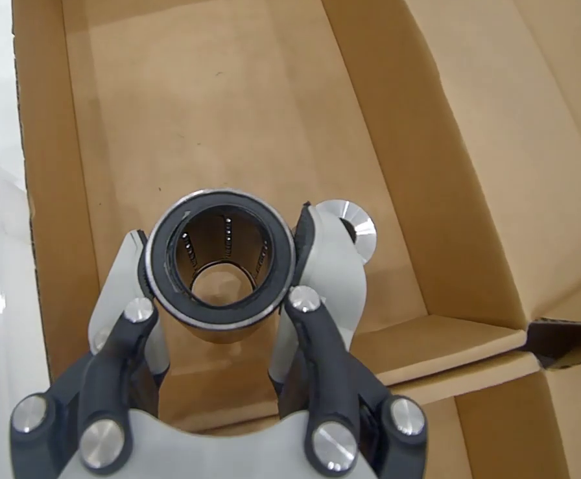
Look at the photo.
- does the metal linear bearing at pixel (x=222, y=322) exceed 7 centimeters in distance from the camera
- Yes.
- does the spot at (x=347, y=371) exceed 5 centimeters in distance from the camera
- Yes.
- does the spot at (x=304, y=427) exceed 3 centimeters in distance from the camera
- Yes.
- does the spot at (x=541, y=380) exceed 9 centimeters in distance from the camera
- Yes.
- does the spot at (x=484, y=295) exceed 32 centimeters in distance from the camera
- No.
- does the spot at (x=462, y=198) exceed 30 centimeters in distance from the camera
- No.
